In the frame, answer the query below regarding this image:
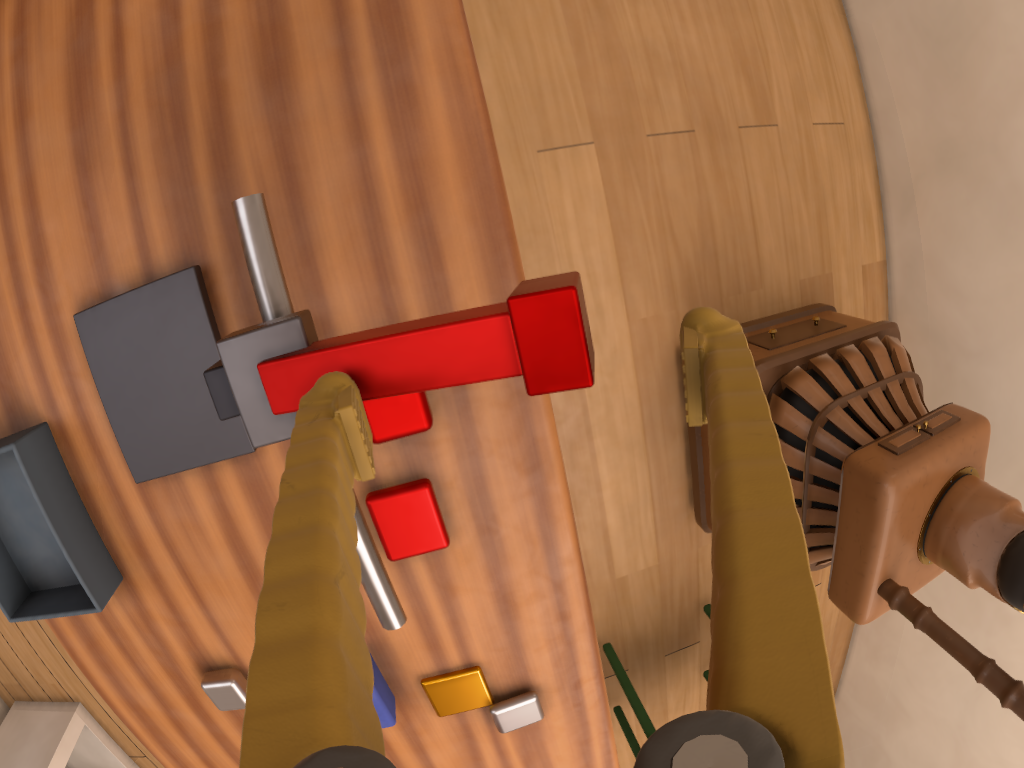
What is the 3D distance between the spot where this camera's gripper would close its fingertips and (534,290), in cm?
4.6

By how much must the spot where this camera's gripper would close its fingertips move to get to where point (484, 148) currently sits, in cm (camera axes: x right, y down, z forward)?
(-2.5, -18.3, 15.4)

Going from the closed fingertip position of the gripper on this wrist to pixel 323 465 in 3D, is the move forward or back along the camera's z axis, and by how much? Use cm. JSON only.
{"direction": "back", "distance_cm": 8.0}

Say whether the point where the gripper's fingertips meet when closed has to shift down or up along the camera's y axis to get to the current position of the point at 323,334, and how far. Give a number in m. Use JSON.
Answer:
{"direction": "up", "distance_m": 0.038}

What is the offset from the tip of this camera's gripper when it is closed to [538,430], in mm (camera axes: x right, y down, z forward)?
(19, 42, 228)

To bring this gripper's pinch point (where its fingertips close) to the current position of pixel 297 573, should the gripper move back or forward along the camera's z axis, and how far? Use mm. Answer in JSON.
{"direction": "back", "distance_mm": 129}

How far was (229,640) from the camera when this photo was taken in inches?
18.26

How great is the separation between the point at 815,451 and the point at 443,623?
0.818 meters

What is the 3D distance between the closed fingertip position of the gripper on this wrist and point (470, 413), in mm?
217

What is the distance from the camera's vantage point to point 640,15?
3.520 feet

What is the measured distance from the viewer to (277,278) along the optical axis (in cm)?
27.4

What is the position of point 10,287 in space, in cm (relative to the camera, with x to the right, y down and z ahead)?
(-45.9, -8.8, 32.8)

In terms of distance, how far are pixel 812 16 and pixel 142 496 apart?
73.54 inches

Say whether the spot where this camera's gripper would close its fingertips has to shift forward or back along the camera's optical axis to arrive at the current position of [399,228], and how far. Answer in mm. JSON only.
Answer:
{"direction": "forward", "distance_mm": 160}

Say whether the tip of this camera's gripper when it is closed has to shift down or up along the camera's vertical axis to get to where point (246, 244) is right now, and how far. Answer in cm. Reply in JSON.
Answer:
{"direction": "up", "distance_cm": 7.6}

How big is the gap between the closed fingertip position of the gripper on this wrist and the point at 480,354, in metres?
0.024

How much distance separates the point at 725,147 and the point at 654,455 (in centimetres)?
84.6

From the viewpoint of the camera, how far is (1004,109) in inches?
30.82

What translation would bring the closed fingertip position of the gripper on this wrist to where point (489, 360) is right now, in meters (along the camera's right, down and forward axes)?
(-0.013, -0.008, -0.014)

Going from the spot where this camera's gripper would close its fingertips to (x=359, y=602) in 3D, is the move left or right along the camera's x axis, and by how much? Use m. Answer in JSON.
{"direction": "left", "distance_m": 0.041}
